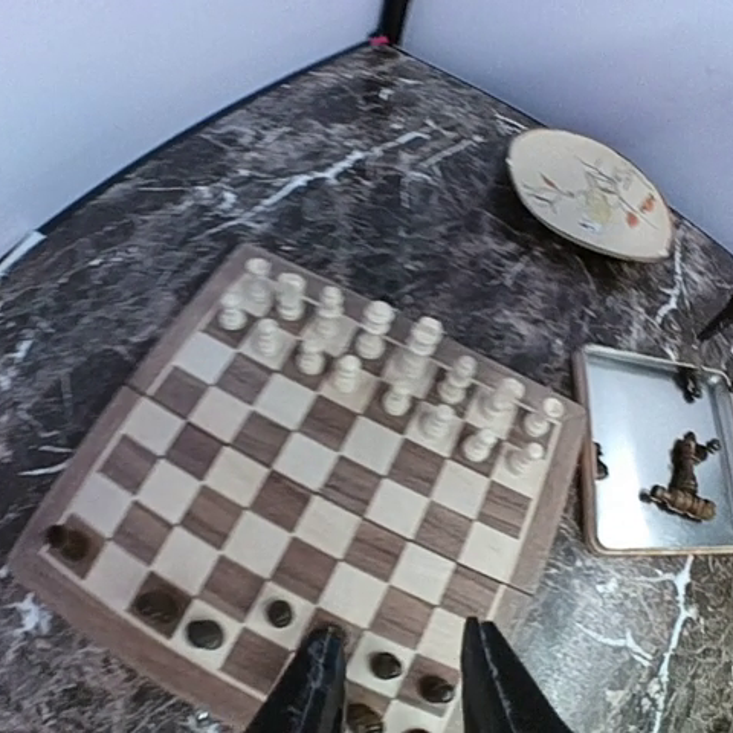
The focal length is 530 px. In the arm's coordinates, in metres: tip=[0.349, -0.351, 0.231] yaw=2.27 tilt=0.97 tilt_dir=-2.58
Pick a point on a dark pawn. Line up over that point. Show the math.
Dark pawn: pixel (206, 634)
Going straight down, the gripper lands at: (332, 648)
Offset right in the picture ≈ -0.070 m
Offset up in the picture ≈ 0.002 m
Picture right, in the arm's axes = (cos(yaw), sin(yaw)) = (cos(2.27), sin(2.27)) = (-0.644, 0.765)
Picture up, in the arm's axes = (-sin(yaw), cos(yaw)) = (-0.765, -0.644)
Move = offset right × picture right + offset up × picture up = -0.070 × (-0.644, 0.765) + 0.002 × (-0.765, -0.644) = (0.044, -0.055) m
Goal = tip + move = (0.349, -0.351) + (0.044, -0.055) = (0.393, -0.406) m
Length of the move = √(0.044² + (-0.055)²) = 0.070 m
Lined up already (within 0.02 m)? 0.070 ≥ 0.02, so no
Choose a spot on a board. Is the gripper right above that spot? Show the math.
Board: pixel (237, 484)
Going straight down, the gripper lands at: (332, 648)
Offset right in the picture ≈ -0.060 m
Offset up in the picture ≈ 0.091 m
Picture right, in the arm's axes = (cos(yaw), sin(yaw)) = (cos(2.27), sin(2.27)) = (-0.644, 0.765)
Picture up, in the arm's axes = (-sin(yaw), cos(yaw)) = (-0.765, -0.644)
Move = offset right × picture right + offset up × picture up = -0.060 × (-0.644, 0.765) + 0.091 × (-0.765, -0.644) = (-0.031, -0.105) m
Goal = tip + move = (0.349, -0.351) + (-0.031, -0.105) = (0.318, -0.456) m
Length of the move = √((-0.031)² + (-0.105)²) = 0.109 m
Lined up (within 0.02 m)? 0.109 ≥ 0.02, so no
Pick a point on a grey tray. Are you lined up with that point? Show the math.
Grey tray: pixel (640, 413)
Going straight down, the gripper lands at: (332, 648)
Offset right in the picture ≈ 0.244 m
Offset up in the picture ≈ 0.171 m
Picture right, in the arm's axes = (cos(yaw), sin(yaw)) = (cos(2.27), sin(2.27)) = (-0.644, 0.765)
Picture up, in the arm's axes = (-sin(yaw), cos(yaw)) = (-0.765, -0.644)
Move = offset right × picture right + offset up × picture up = 0.244 × (-0.644, 0.765) + 0.171 × (-0.765, -0.644) = (-0.288, 0.077) m
Goal = tip + move = (0.349, -0.351) + (-0.288, 0.077) = (0.061, -0.274) m
Length of the move = √((-0.288)² + 0.077²) = 0.298 m
Lined up (within 0.02 m)? 0.298 ≥ 0.02, so no
